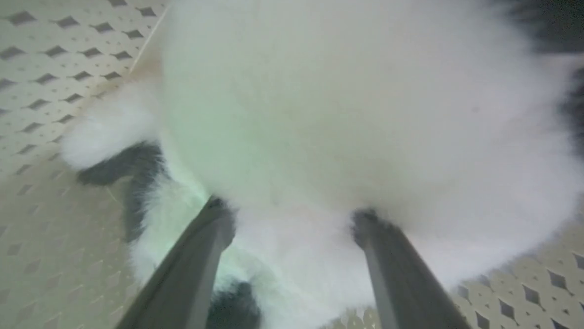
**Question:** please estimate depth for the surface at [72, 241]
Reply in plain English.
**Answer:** Somewhere near 13.2 cm.

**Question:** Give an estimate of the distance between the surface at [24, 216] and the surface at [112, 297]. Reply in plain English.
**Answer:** About 6.2 cm apart.

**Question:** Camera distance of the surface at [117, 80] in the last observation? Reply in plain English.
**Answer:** The surface at [117, 80] in the last observation sits about 13.4 cm away.

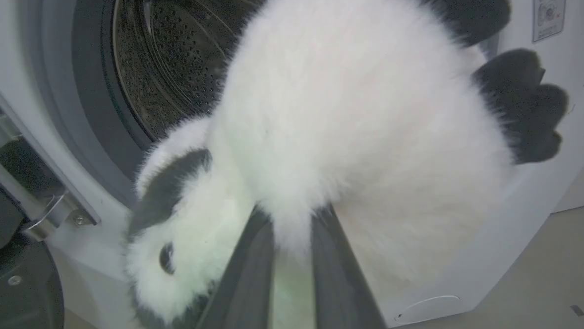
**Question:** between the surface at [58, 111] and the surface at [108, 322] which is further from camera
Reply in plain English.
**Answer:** The surface at [108, 322] sits farther back.

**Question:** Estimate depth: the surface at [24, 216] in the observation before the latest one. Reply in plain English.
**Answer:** Looks like 11.9 cm.

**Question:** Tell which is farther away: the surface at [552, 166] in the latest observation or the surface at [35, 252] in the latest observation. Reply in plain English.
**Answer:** The surface at [552, 166] in the latest observation is further away.

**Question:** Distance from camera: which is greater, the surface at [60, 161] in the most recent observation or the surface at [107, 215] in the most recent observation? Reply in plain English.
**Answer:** The farther one is the surface at [107, 215] in the most recent observation.

